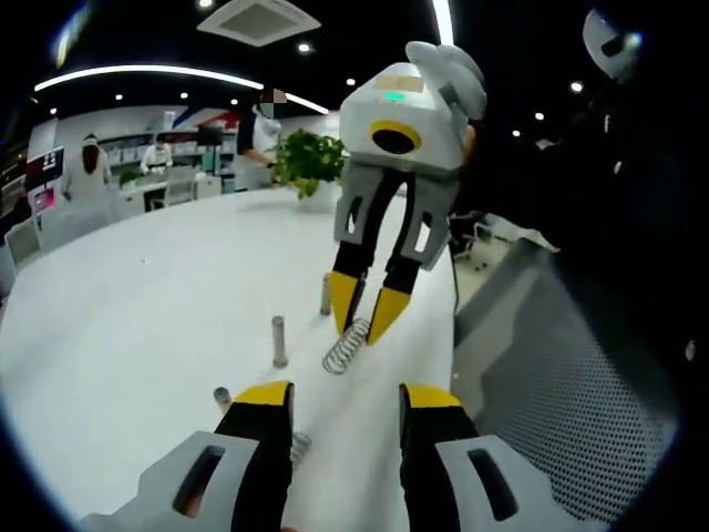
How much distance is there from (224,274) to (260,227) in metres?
0.309

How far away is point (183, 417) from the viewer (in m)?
0.136

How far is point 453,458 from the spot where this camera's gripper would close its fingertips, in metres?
0.073

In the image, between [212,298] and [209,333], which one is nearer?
[209,333]

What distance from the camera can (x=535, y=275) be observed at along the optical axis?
220mm

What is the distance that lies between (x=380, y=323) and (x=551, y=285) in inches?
7.84

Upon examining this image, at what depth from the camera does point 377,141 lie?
0.376 ft

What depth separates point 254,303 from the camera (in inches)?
12.31

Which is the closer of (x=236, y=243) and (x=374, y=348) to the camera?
(x=374, y=348)

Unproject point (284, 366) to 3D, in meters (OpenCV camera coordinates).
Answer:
(-0.072, 0.096, 0.222)

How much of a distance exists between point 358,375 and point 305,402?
65mm

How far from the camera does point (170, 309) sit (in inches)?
10.09

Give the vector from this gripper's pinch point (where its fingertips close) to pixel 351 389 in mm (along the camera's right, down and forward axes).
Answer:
(-5, 55, 95)

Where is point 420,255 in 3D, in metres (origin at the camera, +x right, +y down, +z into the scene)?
(0.044, -0.012, 0.150)

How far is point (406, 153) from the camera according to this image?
122 millimetres

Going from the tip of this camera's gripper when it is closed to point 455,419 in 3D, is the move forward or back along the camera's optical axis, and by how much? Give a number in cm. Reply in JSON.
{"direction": "back", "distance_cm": 4.5}

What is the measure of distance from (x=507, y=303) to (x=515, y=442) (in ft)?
0.587

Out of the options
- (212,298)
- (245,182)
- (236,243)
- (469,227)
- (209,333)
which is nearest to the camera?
(209,333)

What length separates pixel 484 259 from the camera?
287.7 cm

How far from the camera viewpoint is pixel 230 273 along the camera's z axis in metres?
0.379

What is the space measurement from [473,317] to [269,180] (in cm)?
150.7

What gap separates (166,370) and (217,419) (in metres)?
0.086

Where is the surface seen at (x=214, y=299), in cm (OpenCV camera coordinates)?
(-20.4, 3.9, 30.0)

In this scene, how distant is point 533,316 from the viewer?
19.4cm

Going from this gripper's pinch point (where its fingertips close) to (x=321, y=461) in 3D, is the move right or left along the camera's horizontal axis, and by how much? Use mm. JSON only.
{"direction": "left", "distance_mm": 28}

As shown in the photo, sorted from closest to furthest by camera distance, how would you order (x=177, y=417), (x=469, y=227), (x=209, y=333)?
(x=177, y=417) < (x=209, y=333) < (x=469, y=227)

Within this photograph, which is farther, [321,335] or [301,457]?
[321,335]
